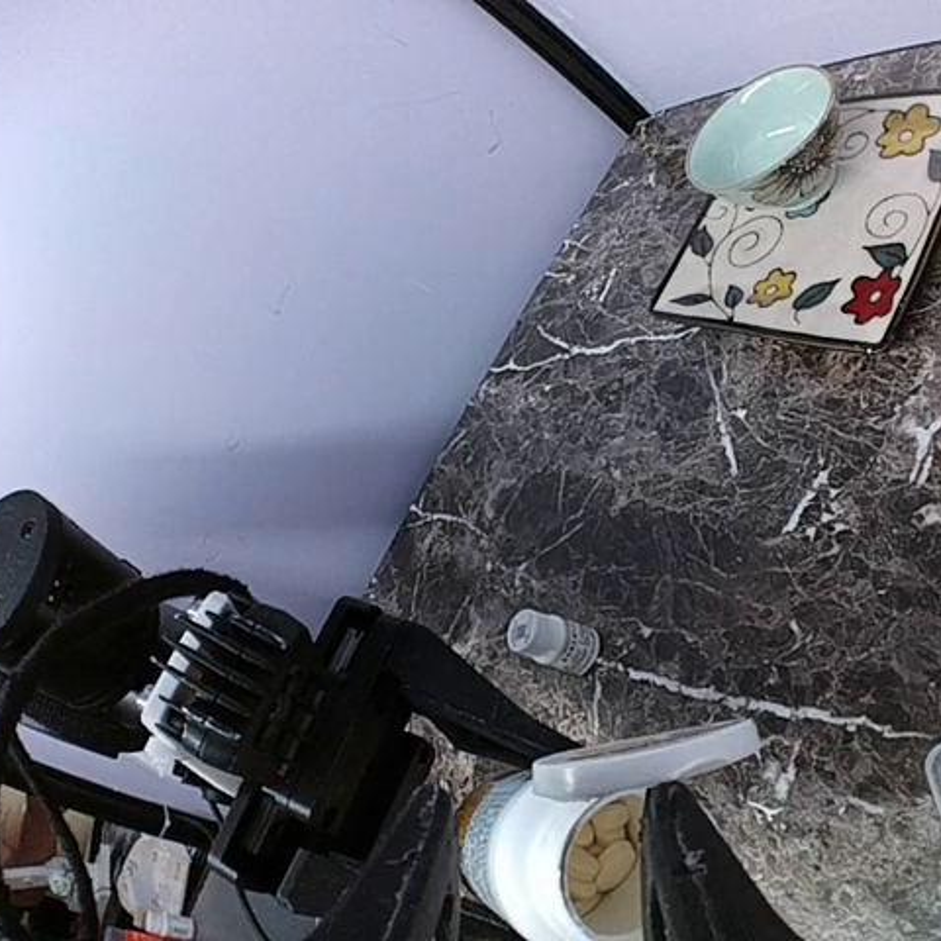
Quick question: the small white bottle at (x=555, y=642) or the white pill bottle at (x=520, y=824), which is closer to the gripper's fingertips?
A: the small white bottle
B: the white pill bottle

B

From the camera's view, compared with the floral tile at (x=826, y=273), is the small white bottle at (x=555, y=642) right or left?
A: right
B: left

B

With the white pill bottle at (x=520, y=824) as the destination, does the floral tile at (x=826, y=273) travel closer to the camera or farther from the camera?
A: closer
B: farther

A

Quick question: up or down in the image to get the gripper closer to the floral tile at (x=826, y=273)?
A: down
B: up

B

